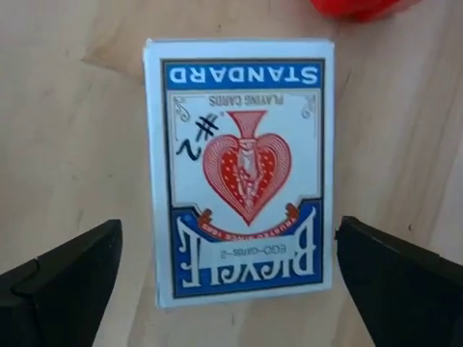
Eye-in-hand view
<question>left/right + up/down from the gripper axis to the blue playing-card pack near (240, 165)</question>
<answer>right: 0.4 centimeters; up: 2.2 centimeters</answer>
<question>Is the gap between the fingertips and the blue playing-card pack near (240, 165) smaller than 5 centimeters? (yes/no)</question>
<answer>yes</answer>
